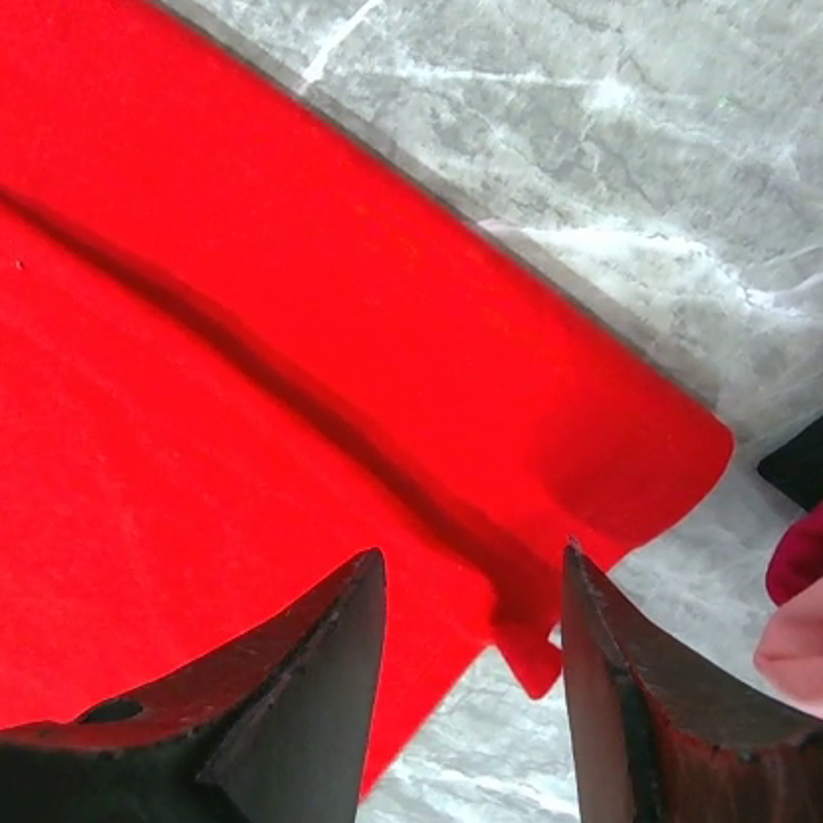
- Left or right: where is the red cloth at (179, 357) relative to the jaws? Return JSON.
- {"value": "left"}
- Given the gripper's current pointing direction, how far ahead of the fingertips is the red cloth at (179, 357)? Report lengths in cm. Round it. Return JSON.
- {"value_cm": 6}
